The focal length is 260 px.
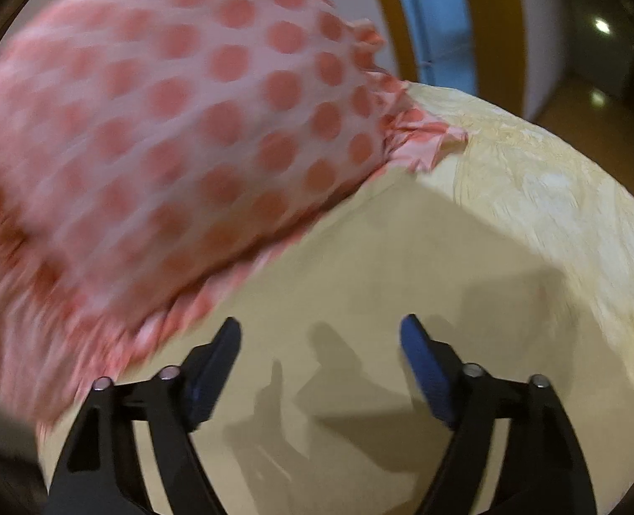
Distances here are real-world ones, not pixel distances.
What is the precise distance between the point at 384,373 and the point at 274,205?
13.1cm

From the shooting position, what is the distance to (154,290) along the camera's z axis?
174 millimetres

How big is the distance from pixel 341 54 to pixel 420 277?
0.17 meters

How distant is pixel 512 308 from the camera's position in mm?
123

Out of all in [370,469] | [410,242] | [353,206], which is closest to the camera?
[370,469]

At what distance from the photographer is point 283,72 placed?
0.13 m

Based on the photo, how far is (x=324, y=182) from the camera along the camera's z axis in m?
0.18

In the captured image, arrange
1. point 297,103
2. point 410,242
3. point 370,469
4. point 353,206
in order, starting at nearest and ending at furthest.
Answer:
point 370,469, point 297,103, point 410,242, point 353,206

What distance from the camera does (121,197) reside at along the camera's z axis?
126mm

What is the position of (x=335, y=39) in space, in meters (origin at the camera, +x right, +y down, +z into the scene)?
(0.013, -0.162, 0.140)

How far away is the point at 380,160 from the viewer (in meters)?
0.21

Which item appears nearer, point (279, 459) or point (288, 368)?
point (279, 459)

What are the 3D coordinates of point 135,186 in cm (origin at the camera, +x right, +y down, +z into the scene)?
(-11.3, -4.3, 12.7)

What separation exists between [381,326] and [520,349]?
0.09 metres

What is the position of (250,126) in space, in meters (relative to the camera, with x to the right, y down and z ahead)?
(-0.041, -0.080, 0.140)

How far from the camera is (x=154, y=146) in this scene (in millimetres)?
120

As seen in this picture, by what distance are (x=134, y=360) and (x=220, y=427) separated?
0.439 ft

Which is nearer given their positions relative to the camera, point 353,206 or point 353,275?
point 353,275

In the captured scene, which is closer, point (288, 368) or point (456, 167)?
point (288, 368)

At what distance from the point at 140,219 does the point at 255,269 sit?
0.10 metres

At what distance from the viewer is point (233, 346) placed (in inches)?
4.06

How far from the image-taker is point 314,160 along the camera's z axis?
17.1 centimetres

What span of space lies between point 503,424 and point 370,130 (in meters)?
0.23
